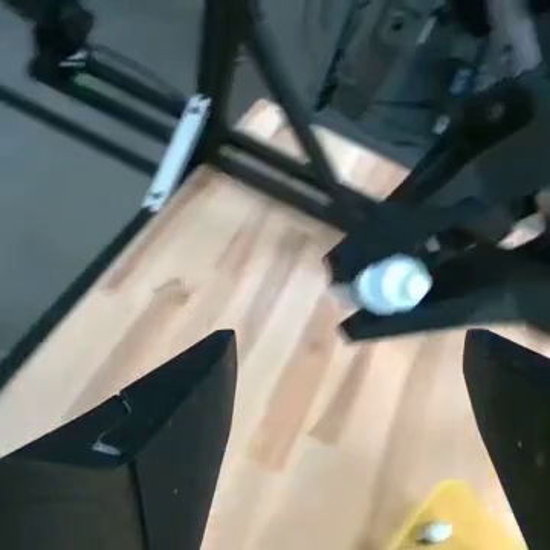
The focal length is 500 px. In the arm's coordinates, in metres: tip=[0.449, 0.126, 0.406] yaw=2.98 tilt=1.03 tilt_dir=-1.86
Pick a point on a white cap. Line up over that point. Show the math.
White cap: at (393, 283)
Where the gripper would land: below the image
Offset right in the image ≈ 0.016 m
Offset up in the image ≈ 0.035 m
Image right, in the arm's axes = (cos(yaw), sin(yaw)) = (cos(2.98), sin(2.98)) = (-0.987, 0.161)
Image up, in the arm's axes = (-sin(yaw), cos(yaw)) = (-0.161, -0.987)
Move = offset right × image right + offset up × image up = 0.016 × (-0.987, 0.161) + 0.035 × (-0.161, -0.987) = (-0.021, -0.032) m
New position = tip + move = (0.449, 0.126) + (-0.021, -0.032) = (0.428, 0.094) m
Distance to move = √((-0.021)² + (-0.032)²) = 0.038 m
Lined up before the move (within 0.02 m)? 0.038 ≥ 0.02, so no
